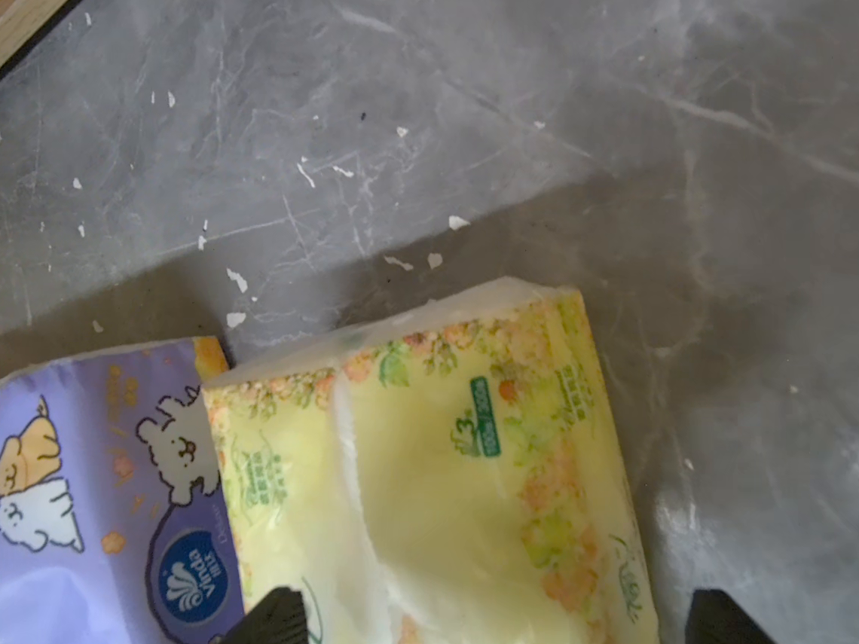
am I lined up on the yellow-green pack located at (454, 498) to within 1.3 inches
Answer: Yes.
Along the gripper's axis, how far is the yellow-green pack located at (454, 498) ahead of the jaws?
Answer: About 0.4 inches.
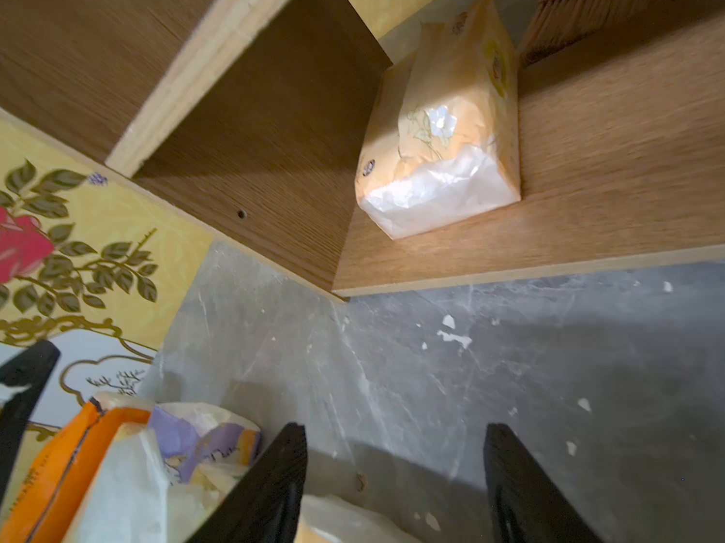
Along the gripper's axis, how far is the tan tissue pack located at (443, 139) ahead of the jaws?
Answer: About 4.2 inches.
